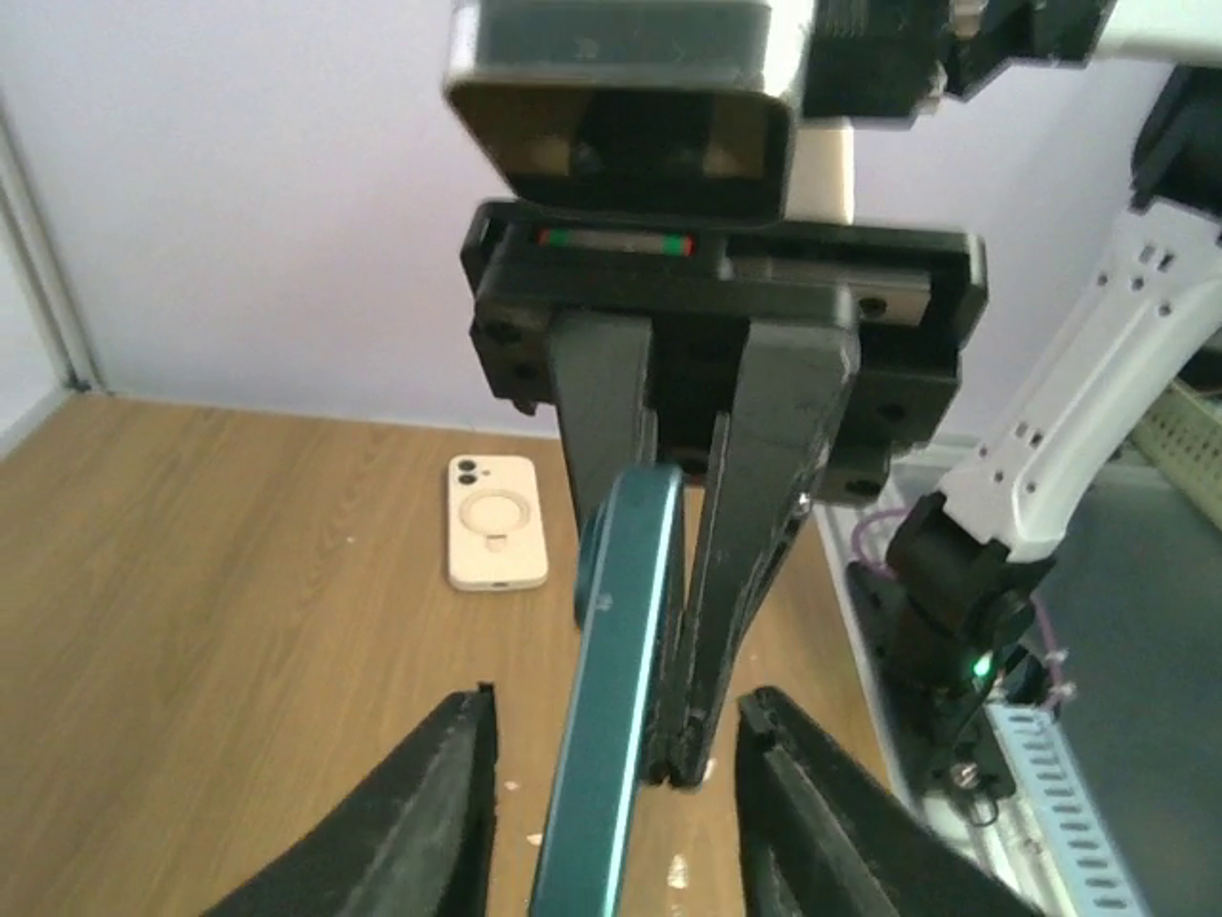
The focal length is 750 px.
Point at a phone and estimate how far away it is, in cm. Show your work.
Position in the image: (499, 549)
Edges: (450, 523), (541, 521)
Size in pixels = √((541 - 450)² + (523 - 521)²) = 91 px
True size ≈ 7.4 cm
Depth = focal length × true size / size in pixels = 750 × 7.4 / 91 = 61.0 cm
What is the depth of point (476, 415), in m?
0.779
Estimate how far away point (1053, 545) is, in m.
0.436
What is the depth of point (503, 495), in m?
0.636
